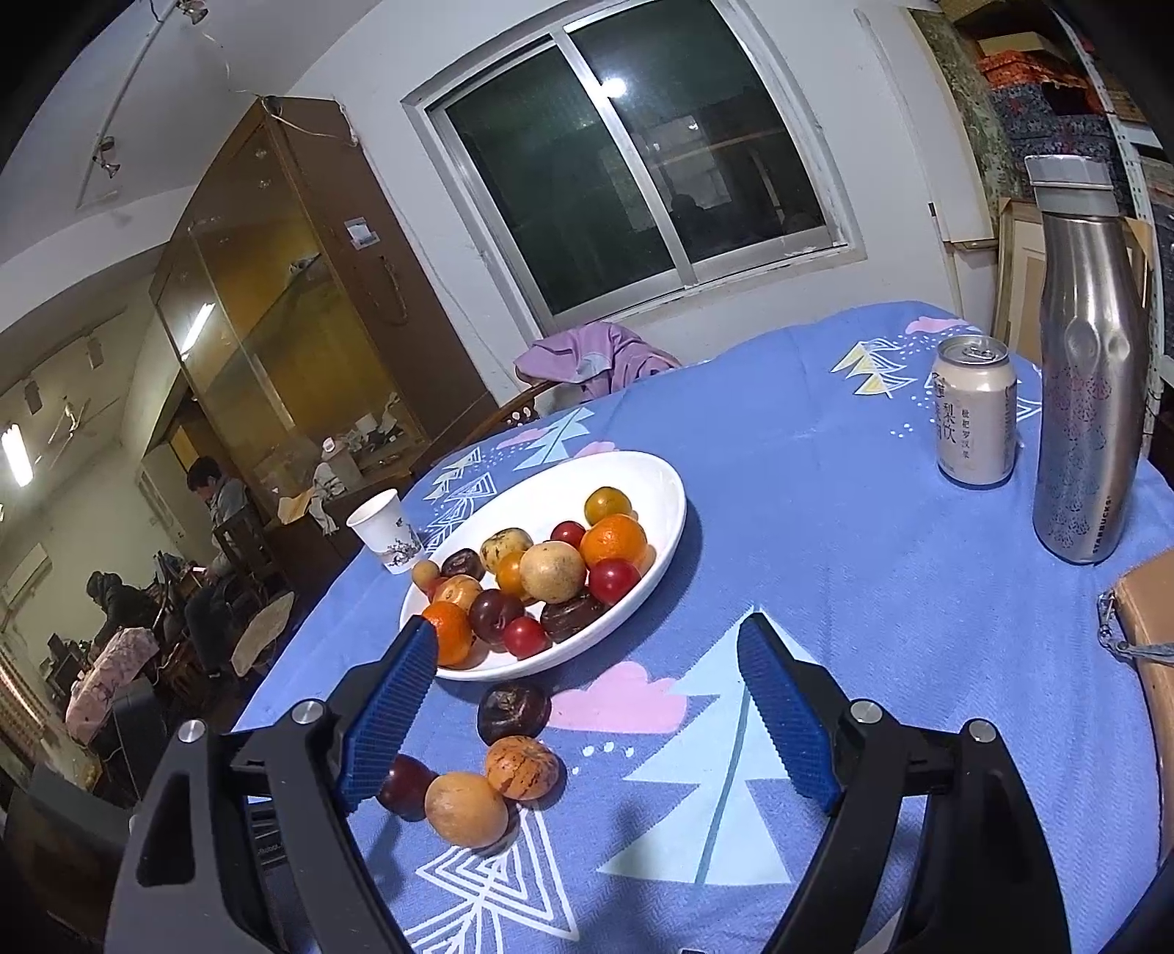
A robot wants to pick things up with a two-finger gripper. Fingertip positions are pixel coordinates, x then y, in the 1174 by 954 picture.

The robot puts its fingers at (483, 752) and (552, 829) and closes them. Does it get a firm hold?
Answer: Yes

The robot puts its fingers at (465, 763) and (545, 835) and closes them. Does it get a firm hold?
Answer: Yes

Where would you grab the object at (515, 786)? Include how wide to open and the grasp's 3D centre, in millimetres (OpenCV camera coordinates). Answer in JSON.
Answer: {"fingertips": [[481, 773], [526, 827]], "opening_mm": 50, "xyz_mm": [-46, 158, 198]}

